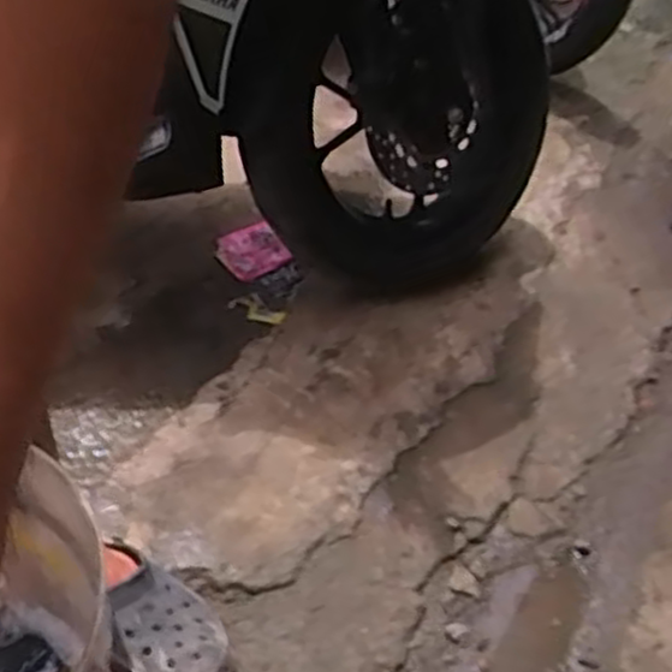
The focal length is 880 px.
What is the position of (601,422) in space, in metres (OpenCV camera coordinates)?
(0.344, 0.110, 1.205)

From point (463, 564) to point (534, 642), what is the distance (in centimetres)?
10.6

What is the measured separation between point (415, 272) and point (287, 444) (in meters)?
0.468

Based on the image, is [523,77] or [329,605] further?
[523,77]

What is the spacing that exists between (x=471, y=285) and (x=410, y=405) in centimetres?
25.3

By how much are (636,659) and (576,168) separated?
0.874 metres

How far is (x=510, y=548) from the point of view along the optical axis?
1.062 m

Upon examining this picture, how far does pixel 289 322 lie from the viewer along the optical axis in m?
1.258

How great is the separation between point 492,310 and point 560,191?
0.352m

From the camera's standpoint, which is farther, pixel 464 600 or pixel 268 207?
pixel 268 207

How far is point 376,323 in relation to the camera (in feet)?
4.153

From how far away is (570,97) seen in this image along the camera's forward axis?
1.743 m

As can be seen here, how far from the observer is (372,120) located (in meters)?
1.125

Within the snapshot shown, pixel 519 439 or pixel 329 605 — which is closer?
pixel 329 605

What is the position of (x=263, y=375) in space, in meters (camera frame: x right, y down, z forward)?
(-0.096, 0.052, 1.168)

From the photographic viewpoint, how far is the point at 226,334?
122.0cm

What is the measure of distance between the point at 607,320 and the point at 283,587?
0.644 metres

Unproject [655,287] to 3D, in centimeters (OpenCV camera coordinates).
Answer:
(46.9, -7.4, 134.9)

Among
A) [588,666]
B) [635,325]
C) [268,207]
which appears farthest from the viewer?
[635,325]

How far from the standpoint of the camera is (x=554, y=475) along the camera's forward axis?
1.135 meters

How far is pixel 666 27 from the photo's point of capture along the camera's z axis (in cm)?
202.4

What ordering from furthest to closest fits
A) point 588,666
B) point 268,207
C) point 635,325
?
point 635,325, point 268,207, point 588,666

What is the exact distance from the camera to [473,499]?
42.35 inches
